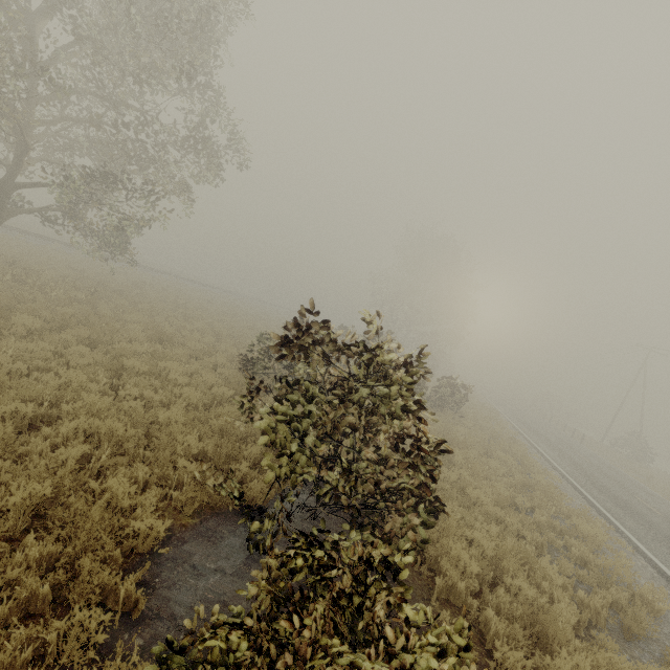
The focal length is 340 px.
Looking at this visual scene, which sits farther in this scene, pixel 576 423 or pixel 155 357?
pixel 576 423

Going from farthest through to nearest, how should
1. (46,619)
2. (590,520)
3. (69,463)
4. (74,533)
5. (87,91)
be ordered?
(87,91)
(590,520)
(69,463)
(74,533)
(46,619)

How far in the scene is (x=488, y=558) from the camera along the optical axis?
646 centimetres

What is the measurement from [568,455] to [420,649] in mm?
24525

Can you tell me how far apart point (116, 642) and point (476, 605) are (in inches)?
199

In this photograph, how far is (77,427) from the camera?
18.5 ft

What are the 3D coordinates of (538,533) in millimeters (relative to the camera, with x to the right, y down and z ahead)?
(5071, 4941, 8344)

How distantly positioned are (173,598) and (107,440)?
292 centimetres

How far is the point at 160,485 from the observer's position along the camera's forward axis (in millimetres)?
5617

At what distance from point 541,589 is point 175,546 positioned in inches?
259

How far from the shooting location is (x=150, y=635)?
3.46m

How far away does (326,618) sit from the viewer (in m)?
2.39

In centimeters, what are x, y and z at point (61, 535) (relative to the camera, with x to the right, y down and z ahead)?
(-304, 223, 372)

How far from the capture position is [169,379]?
30.5 feet

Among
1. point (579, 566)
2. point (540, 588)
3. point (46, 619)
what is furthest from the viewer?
point (579, 566)

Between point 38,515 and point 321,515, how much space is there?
14.2 ft

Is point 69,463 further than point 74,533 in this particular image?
Yes

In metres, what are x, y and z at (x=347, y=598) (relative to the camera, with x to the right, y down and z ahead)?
(0.09, 1.89, 2.40)

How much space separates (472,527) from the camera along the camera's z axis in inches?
304

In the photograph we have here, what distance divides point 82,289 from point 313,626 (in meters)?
19.8

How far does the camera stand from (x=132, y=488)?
450 centimetres

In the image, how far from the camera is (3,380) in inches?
230

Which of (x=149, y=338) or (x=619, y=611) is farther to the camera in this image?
(x=149, y=338)
